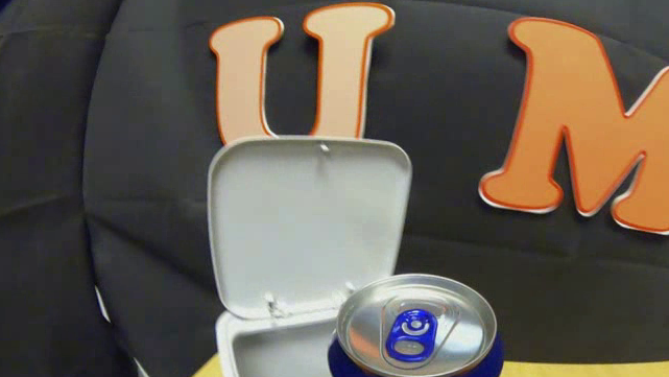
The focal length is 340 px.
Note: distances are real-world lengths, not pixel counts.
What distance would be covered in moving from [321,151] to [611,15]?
48.6 centimetres

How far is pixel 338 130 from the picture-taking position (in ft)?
1.619

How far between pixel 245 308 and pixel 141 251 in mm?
470

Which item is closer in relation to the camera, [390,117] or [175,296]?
[390,117]

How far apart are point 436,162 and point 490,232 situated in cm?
14.4

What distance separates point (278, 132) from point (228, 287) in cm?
30.6

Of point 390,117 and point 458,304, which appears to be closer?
point 458,304

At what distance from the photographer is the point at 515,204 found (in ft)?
1.384

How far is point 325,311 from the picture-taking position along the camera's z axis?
0.366m

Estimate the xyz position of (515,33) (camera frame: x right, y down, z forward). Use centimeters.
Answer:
(22.6, -25.5, 36.7)

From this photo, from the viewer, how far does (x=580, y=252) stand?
1.326 ft

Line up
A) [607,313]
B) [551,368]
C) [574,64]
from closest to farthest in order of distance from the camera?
[574,64], [607,313], [551,368]

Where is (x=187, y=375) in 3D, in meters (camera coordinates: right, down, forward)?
(-0.449, 0.546, 0.731)

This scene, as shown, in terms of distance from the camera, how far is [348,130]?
489mm

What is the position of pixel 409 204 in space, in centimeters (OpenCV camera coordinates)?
(11.0, 2.5, 48.3)

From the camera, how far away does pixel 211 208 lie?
0.967 feet

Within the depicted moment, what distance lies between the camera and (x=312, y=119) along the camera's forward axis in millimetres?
514

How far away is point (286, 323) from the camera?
13.34 inches

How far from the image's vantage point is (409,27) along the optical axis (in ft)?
1.389

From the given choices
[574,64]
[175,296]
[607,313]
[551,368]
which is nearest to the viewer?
[574,64]

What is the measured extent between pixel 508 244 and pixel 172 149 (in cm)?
63.0

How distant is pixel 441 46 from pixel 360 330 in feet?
1.448

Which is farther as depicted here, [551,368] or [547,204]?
[551,368]
